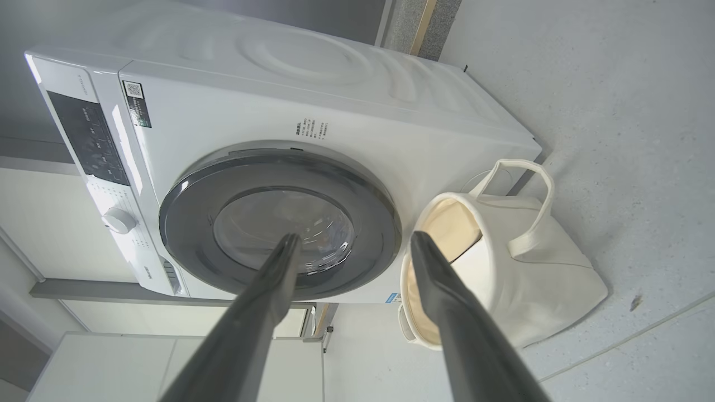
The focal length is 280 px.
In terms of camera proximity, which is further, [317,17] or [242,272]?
[317,17]

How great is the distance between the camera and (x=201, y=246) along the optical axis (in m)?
0.571

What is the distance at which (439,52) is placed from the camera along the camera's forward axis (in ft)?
3.072

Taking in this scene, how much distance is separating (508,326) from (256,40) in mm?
671

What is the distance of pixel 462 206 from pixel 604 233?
0.714 ft

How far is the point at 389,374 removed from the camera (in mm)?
1166

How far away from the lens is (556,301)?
376 mm

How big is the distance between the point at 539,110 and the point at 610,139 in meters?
0.165

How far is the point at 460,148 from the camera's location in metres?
0.481

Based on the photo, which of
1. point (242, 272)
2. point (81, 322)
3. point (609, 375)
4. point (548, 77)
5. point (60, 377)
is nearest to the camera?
point (609, 375)

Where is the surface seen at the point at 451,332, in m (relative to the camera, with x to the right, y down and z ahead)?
(0.025, 0.035, 0.071)

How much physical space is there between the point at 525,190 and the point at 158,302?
2456 millimetres

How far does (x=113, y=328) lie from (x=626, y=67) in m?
3.251

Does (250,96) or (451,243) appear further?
(451,243)

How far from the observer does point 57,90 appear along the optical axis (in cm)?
36.8

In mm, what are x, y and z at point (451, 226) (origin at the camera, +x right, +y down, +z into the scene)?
(202, 57, 575)

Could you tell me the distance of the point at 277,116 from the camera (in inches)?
16.03

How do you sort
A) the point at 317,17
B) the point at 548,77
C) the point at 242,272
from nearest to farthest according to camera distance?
1. the point at 548,77
2. the point at 242,272
3. the point at 317,17

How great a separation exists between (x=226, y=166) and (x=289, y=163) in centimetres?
9.5

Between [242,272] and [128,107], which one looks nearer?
[128,107]

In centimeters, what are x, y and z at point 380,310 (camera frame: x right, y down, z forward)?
(12.4, 53.6, 132.0)

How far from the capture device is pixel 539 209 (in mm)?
482

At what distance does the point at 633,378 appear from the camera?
1.146ft
